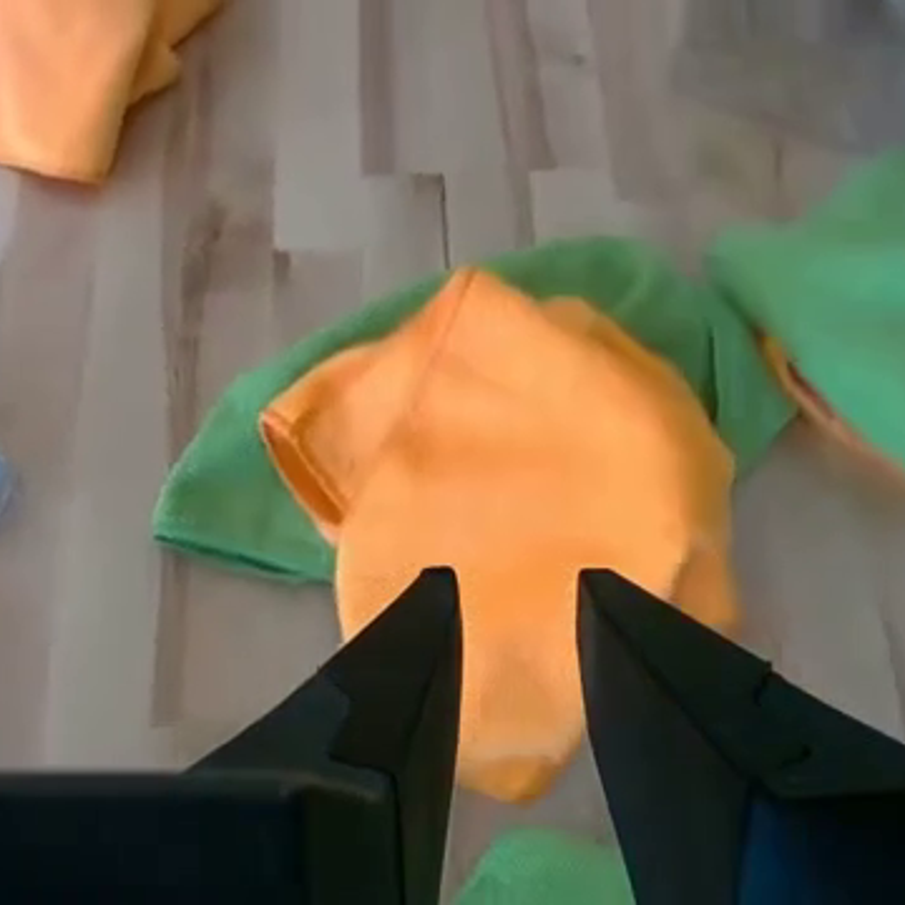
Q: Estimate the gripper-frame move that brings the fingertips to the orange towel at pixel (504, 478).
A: right: 1.1 centimeters, then down: 5.6 centimeters, then forward: 19.1 centimeters
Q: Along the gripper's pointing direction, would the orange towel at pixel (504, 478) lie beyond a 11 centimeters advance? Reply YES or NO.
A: YES
